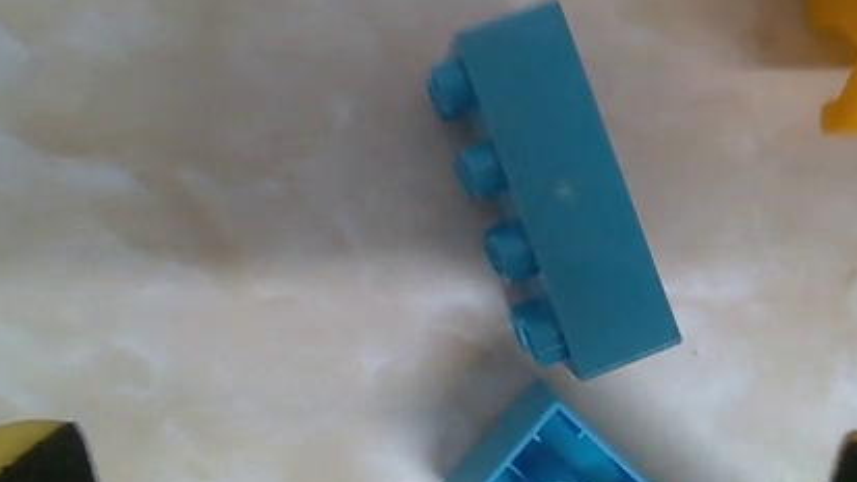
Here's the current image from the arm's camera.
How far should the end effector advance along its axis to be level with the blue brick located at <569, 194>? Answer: 5.5 cm or so.
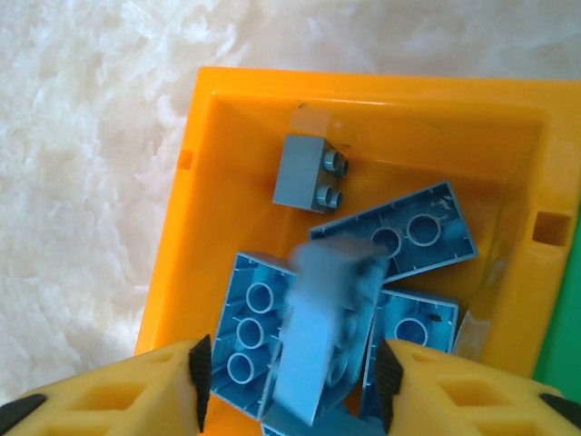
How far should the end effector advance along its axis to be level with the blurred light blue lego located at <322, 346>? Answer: 2.7 cm or so.
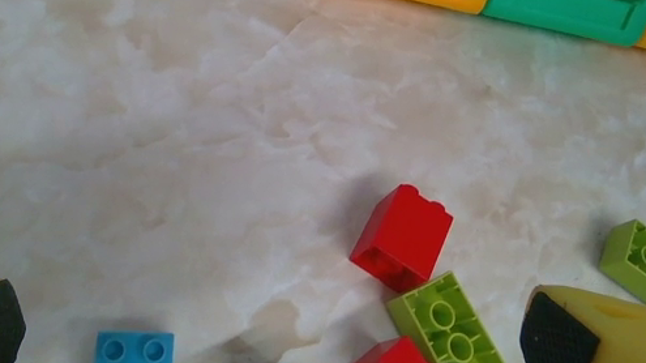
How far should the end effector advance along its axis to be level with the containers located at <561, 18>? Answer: 28.4 cm or so.
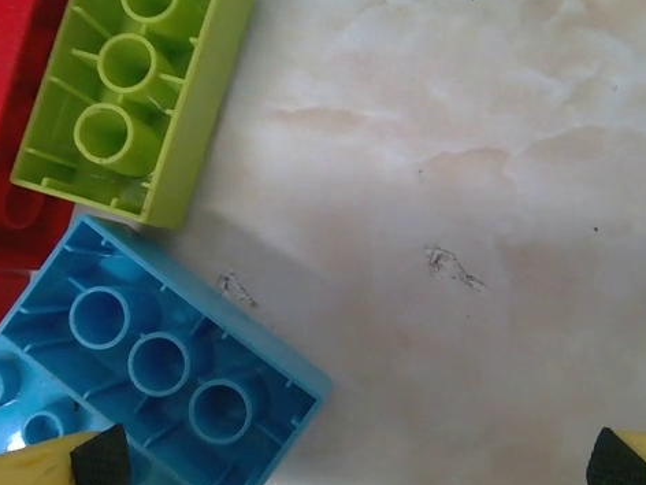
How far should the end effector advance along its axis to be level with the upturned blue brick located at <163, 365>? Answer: 2.6 cm or so.
